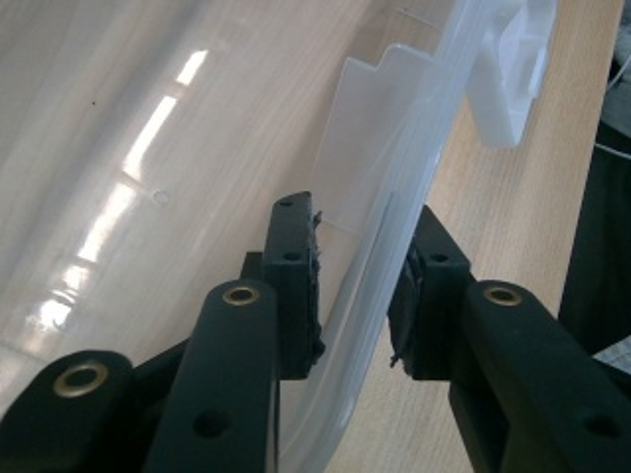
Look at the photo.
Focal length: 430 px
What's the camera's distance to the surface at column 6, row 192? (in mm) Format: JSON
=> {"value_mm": 166}
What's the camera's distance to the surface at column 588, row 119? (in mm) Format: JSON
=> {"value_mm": 212}
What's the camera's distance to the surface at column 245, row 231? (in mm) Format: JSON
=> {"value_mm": 173}
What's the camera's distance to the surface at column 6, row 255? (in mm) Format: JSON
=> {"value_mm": 159}
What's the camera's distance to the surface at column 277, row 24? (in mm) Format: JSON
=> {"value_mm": 205}
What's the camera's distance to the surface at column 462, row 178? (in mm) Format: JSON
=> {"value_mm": 193}
